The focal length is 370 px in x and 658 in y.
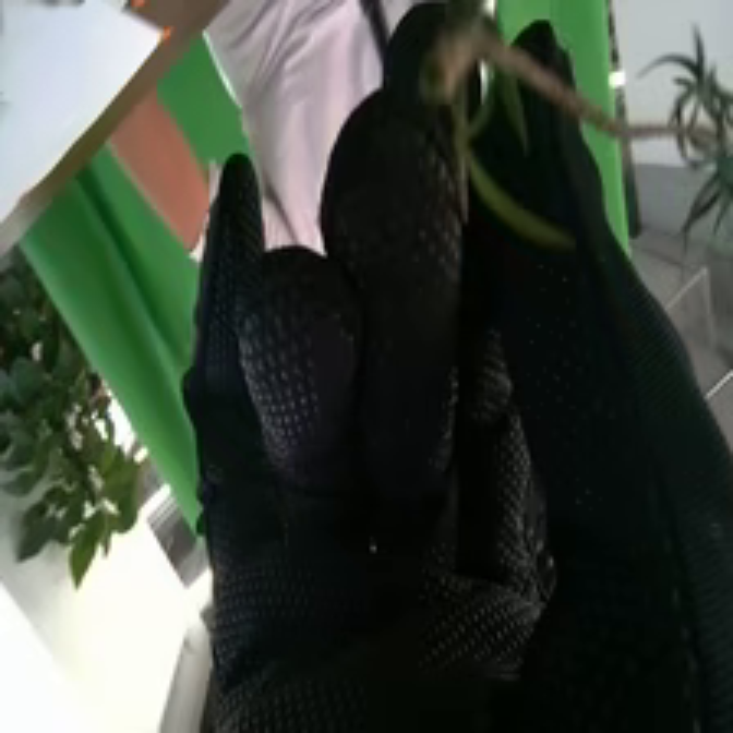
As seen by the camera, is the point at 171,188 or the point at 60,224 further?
the point at 60,224

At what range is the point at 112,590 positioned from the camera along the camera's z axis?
2822 mm

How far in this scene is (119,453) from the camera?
2767 millimetres

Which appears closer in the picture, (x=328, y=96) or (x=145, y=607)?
(x=328, y=96)

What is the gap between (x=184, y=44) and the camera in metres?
0.354

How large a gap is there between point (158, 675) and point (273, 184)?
3105mm

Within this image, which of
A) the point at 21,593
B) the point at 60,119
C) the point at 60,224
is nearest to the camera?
the point at 60,119

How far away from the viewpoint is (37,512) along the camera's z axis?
2515 mm

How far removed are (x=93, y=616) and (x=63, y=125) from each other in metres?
3.124

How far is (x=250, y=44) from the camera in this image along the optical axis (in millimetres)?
634

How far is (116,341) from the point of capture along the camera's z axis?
53.67 inches

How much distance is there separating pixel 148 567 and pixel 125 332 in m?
2.318

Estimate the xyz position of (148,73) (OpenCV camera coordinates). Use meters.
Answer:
(-0.206, -0.152, 0.341)

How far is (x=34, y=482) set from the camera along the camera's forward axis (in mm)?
2456

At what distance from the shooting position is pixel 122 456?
2.781 metres

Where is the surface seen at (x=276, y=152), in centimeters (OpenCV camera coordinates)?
(-17.4, -22.3, 68.9)

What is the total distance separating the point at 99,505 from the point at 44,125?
10.045ft

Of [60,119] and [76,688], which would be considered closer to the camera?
[60,119]

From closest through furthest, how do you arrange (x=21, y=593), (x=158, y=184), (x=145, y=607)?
(x=158, y=184)
(x=21, y=593)
(x=145, y=607)

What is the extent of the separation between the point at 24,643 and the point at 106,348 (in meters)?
1.822

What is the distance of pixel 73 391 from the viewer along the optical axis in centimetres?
256.1

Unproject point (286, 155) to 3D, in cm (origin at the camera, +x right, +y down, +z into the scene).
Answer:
(-15.6, -22.0, 68.9)

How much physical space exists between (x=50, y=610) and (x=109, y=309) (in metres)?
1.879
